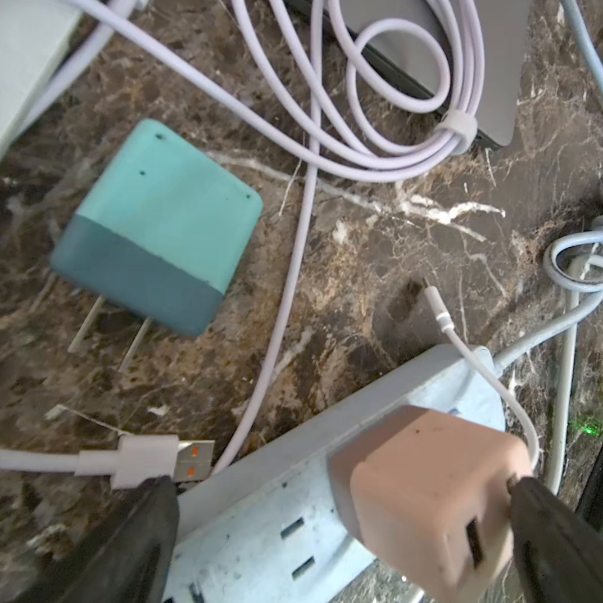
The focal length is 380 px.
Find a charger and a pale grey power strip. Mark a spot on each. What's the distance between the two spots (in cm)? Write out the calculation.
Charger: at (423, 475), depth ≈ 10.3 cm
Pale grey power strip: at (266, 549), depth ≈ 10.9 cm
Difference in the image plane ≈ 5.0 cm
Depth difference = 10.9 - 10.3 = 0.6 cm
Straight-line distance = √(difference in the image plane² + depth difference²) = √(5.0² + 0.6²) = 5.0 cm
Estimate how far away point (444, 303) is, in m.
0.195
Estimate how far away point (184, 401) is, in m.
0.127
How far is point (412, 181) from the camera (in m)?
0.186
